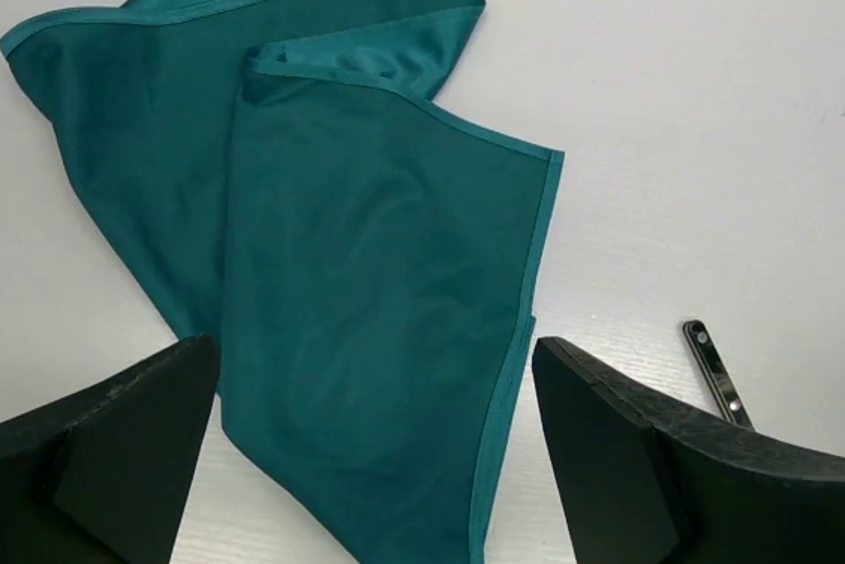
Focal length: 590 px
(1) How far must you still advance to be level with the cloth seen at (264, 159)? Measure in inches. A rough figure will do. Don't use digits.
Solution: Eight inches
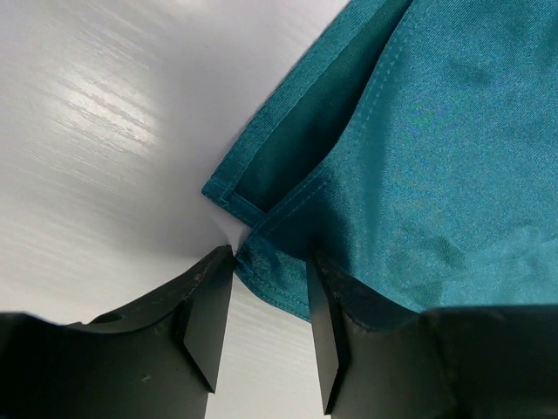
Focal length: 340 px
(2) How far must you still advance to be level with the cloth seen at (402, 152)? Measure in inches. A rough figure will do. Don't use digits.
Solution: One inch
